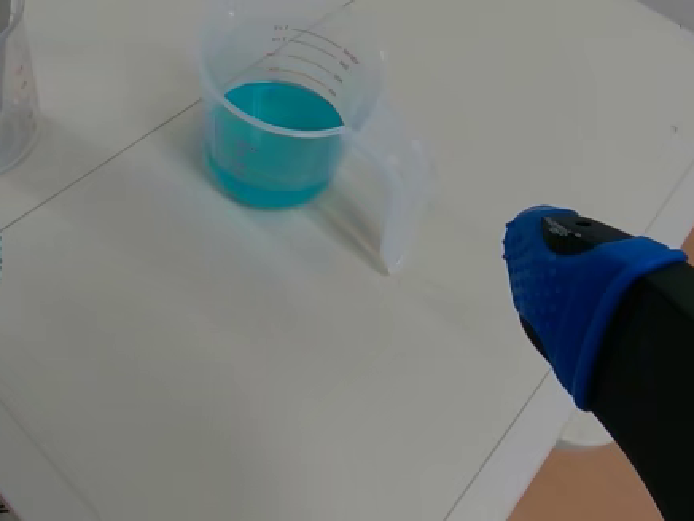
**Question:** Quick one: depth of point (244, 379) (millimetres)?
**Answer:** ~309 millimetres

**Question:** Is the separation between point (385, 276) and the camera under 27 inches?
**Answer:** yes

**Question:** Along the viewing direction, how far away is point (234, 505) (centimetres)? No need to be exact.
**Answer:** ~28 centimetres

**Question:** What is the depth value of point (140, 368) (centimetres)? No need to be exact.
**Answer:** ~30 centimetres

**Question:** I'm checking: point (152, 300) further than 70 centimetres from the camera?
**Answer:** no

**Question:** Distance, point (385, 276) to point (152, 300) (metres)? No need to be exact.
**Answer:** ~0.13 metres

